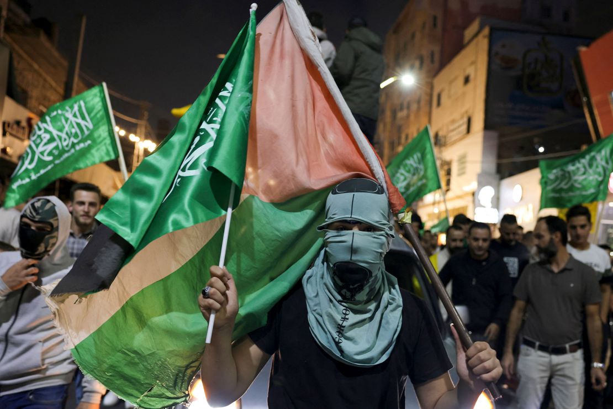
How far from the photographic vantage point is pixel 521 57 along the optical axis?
34688 millimetres

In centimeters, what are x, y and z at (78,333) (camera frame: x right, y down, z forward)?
(-102, 57, 255)

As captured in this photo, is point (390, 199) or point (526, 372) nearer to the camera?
point (390, 199)

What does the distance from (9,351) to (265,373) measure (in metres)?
1.57

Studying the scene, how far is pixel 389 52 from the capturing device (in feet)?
232

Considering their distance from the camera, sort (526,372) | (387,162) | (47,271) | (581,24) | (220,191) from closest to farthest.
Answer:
(220,191)
(47,271)
(526,372)
(581,24)
(387,162)

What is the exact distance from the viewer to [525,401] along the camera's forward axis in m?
5.46

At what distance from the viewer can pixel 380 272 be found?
7.88 ft

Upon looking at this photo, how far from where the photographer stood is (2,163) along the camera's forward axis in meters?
17.6

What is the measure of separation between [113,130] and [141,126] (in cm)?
2751

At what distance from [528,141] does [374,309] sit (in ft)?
115

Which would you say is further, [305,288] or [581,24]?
[581,24]

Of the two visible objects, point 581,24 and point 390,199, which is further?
point 581,24

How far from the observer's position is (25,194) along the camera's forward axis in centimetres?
607

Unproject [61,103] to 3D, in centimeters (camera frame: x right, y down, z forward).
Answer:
(-281, -115, 655)

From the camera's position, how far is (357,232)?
2309 millimetres

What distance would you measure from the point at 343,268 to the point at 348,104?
3.61m

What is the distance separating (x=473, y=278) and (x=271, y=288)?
406 cm

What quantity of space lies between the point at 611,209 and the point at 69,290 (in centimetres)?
2007

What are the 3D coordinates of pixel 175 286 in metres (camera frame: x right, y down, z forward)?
(-0.58, 0.36, 2.54)

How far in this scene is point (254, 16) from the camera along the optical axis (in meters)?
2.72

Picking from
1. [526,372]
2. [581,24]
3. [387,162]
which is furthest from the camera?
[387,162]

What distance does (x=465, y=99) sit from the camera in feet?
122
